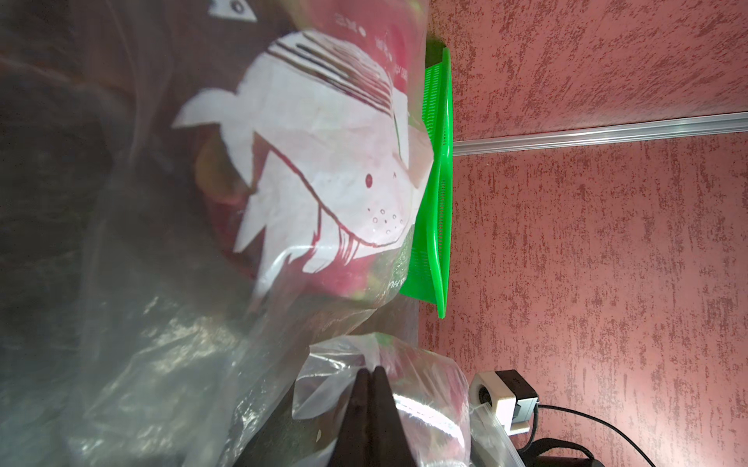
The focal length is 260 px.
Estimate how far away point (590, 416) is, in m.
0.667
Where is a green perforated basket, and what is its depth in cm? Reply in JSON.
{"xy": [429, 268], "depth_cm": 28.5}
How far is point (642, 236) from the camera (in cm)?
68.7
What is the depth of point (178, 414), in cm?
11.7
